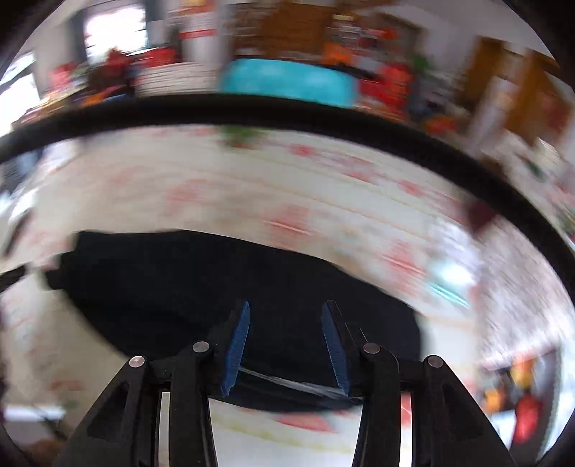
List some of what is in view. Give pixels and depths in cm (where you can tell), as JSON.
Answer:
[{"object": "black cable", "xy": [288, 108]}, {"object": "pants", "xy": [198, 287], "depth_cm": 24.4}]

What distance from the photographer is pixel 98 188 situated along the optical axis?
347mm

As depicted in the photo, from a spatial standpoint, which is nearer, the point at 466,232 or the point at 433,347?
the point at 433,347

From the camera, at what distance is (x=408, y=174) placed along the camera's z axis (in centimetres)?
45.9

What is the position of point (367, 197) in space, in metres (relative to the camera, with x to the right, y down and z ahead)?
(0.156, -0.093, 0.389)

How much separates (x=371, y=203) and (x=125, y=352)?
1.495 feet

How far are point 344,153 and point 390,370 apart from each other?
490mm

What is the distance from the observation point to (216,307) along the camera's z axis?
23.4cm

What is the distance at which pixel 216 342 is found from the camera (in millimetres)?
82

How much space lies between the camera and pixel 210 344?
7.9cm

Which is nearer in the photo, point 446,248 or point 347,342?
point 347,342

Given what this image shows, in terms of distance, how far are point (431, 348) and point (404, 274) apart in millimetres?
124

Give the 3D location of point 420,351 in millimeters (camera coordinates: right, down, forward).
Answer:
(188, 144, 237)

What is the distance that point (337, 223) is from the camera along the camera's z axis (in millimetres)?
346

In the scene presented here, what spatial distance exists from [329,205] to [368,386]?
332mm

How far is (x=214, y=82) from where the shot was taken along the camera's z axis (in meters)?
0.660

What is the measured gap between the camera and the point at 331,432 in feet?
0.602

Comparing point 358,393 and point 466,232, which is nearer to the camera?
point 358,393
